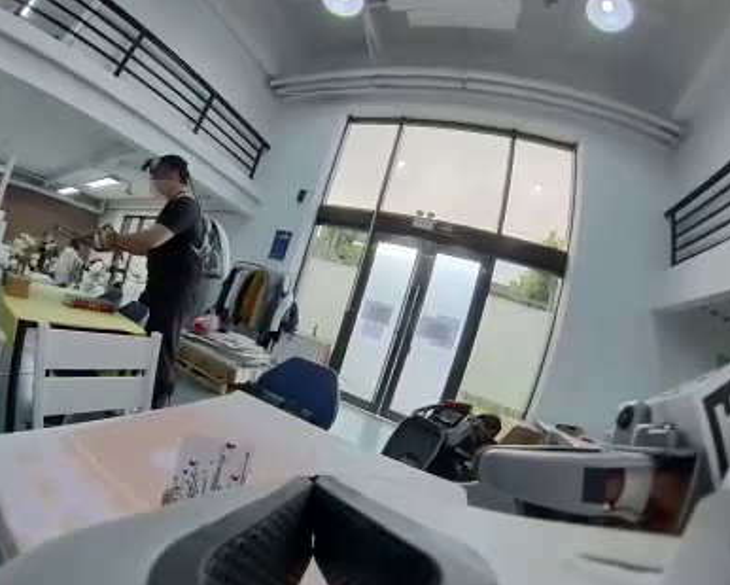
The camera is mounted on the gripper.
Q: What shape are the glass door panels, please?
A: Tall rectangles
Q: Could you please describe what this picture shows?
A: A tilted, wide-angle view of a bright, high-ceilinged room shows someone in dark clothes standing near a table, with tall glass doors, a clothes rack and chairs around, and dark gripper jaws in the foreground.
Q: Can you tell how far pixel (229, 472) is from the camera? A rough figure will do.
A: Pixel (229, 472) sits about 1 foot away.
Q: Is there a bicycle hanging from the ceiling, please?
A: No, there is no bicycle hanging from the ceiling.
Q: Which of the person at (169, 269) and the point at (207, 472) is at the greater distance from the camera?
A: It would be the person.
